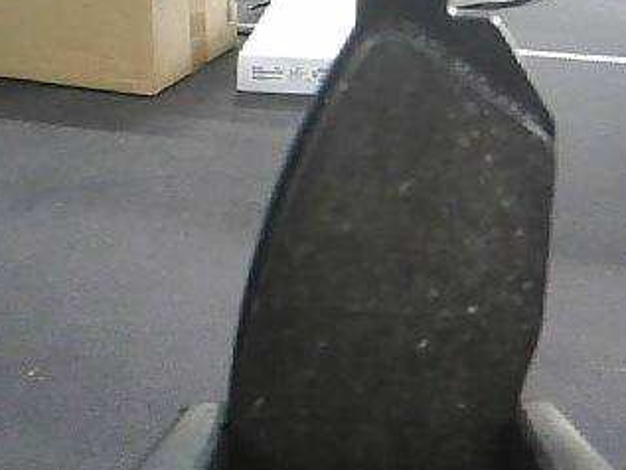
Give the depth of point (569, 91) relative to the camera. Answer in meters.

1.170 meters

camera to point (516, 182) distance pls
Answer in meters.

0.111 meters

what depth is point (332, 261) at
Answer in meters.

0.110 meters

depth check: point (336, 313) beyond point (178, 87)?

no

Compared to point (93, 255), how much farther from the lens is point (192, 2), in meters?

0.402 meters

